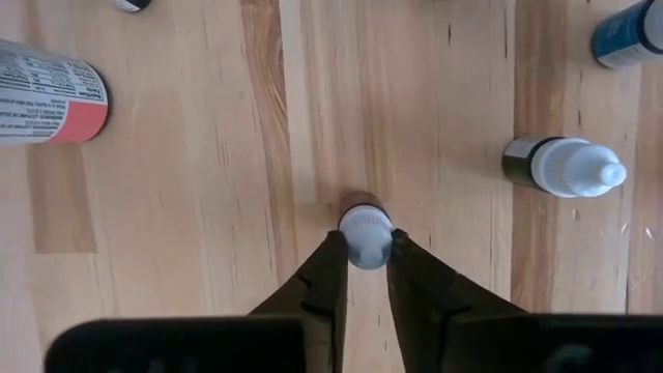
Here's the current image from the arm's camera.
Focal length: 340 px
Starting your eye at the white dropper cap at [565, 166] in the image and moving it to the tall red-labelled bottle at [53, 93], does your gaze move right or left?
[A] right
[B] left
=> B
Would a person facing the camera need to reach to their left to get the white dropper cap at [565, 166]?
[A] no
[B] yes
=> B
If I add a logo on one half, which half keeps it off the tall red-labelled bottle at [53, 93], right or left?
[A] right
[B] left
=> A
